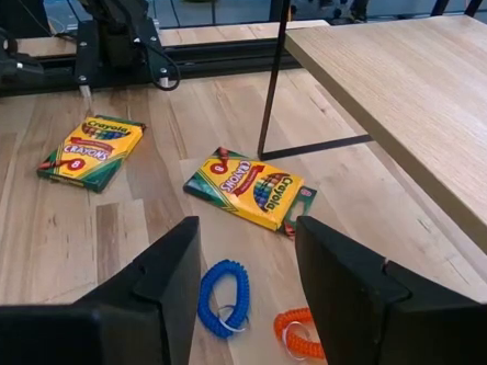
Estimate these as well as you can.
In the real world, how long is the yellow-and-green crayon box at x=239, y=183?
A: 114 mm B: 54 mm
A

